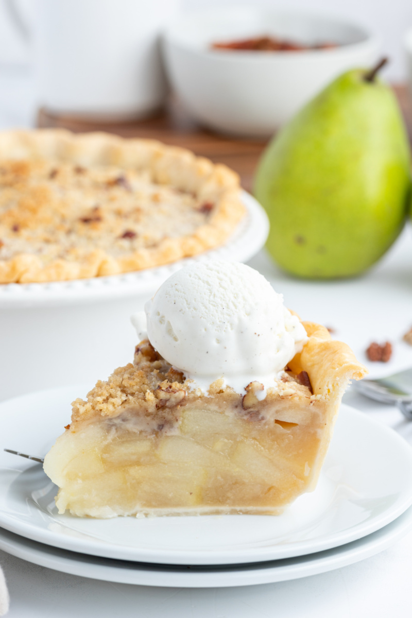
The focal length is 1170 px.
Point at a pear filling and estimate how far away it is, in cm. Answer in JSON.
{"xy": [186, 466], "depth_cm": 42.4}
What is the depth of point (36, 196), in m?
0.623
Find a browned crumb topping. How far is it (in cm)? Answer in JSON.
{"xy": [170, 390], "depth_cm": 41.7}
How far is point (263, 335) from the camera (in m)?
0.422
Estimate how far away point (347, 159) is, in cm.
66.4
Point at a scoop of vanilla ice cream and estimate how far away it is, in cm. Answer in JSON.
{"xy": [223, 325], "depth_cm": 42.1}
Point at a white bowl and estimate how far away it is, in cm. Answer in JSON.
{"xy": [257, 73], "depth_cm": 85.2}
